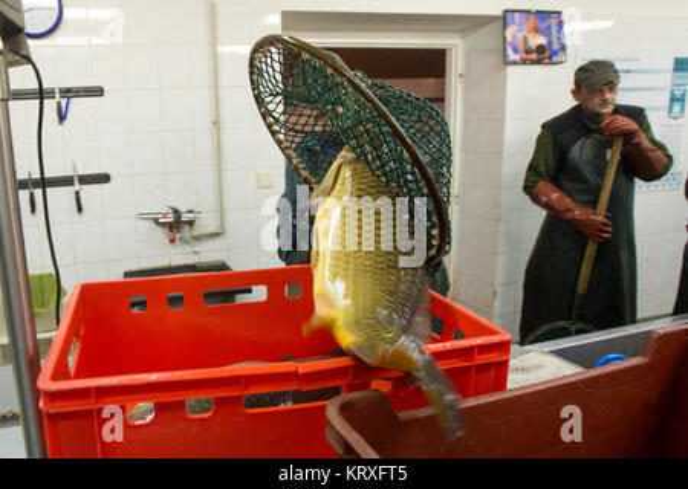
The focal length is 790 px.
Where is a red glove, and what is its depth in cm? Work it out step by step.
Position in the image: (572, 211)
Endpoints: (534, 188), (610, 236)
Size in pixels = sqrt((610 - 534)**2 + (236 - 188)**2) = 90 px
True size ~ 32.9 cm
Distance from the camera = focal length * true size / size in pixels = 790 * 32.9 / 90 = 288.8 cm
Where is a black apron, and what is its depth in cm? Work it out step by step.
Position in the image: (572, 245)
Endpoints: (577, 320), (600, 133)
Size in pixels = sqrt((600 - 577)**2 + (320 - 133)**2) = 188 px
True size ~ 70.5 cm
Distance from the camera = focal length * true size / size in pixels = 790 * 70.5 / 188 = 296.2 cm
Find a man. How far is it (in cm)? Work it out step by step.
Position in the image: (578, 199)
Endpoints: (569, 318), (609, 61)
Size in pixels = sqrt((609 - 569)**2 + (318 - 61)**2) = 260 px
True size ~ 96.8 cm
Distance from the camera = focal length * true size / size in pixels = 790 * 96.8 / 260 = 294.1 cm
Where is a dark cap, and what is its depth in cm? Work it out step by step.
Position in the image: (595, 74)
Endpoints: (574, 78), (616, 71)
Size in pixels = sqrt((616 - 574)**2 + (78 - 71)**2) = 43 px
True size ~ 15.4 cm
Distance from the camera = focal length * true size / size in pixels = 790 * 15.4 / 43 = 282.9 cm
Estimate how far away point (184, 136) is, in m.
2.98
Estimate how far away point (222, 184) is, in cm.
305.6
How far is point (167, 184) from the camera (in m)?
3.00
